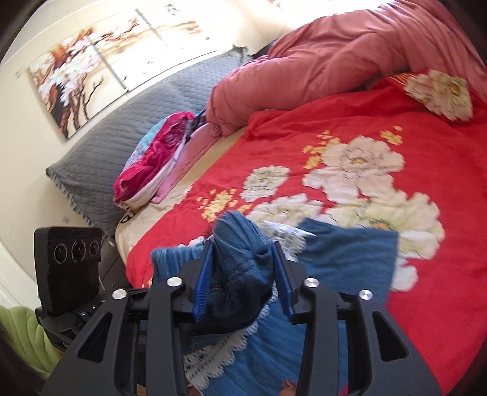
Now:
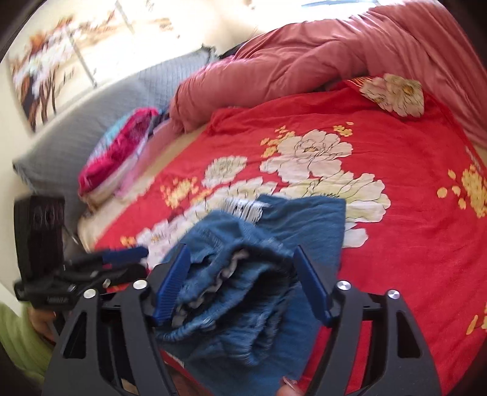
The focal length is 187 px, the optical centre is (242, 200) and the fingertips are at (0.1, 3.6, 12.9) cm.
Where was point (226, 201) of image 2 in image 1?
[266, 225]
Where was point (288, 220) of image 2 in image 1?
[333, 255]
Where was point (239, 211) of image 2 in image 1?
[279, 239]
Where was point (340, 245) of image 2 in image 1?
[387, 290]
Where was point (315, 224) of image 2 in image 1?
[364, 264]
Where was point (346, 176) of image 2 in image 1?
[398, 197]
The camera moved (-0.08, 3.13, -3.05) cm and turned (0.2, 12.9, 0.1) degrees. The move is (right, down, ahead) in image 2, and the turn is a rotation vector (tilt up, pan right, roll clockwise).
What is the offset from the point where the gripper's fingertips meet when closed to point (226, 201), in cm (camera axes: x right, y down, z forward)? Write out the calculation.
In image 1: (266, 225)
Lens distortion: small
Without the rotation = (266, 225) rotated by (-0.2, -12.9, -0.1) degrees = (224, 226)
Shift in y = 226 − 201 = 25 px
Pixels from centre = 226 − 200 = 26 px
Depth = (focal length × move down − pixels from centre × move ahead) ÷ shift = (187 × 3.13 − 26 × (-3.05)) ÷ 25 = (585.31 − (-79.3)) ÷ 25 = 664.61 ÷ 25 = 26.6 cm
Right of the camera = (x − centre x) × depth ÷ focal length = (226 − 242) × 26.6 ÷ 187 = -2.3 cm
Down from the camera = (y − centre y) × depth ÷ focal length = (201 − 200) × 26.6 ÷ 187 = 0.1 cm
Offset = (right, down, depth) − fingertips = (-2.3, 0.1, 26.6) − (0.1, 3.6, 12.9) = (-2.4, -3.5, 13.7) cm
Between the fingers? no
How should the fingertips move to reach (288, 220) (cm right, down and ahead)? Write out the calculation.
In image 1: (333, 255)
Lens distortion: too large to triangulate
Depth ≈ 20.2 cm
Right of the camera ≈ 5.2 cm
Down from the camera ≈ 2.2 cm
Offset = (right, down, depth) − fingertips = (5.2, 2.2, 20.2) − (0.1, 3.6, 12.9) = (5.1, -1.4, 7.3) cm
Between the fingers? no
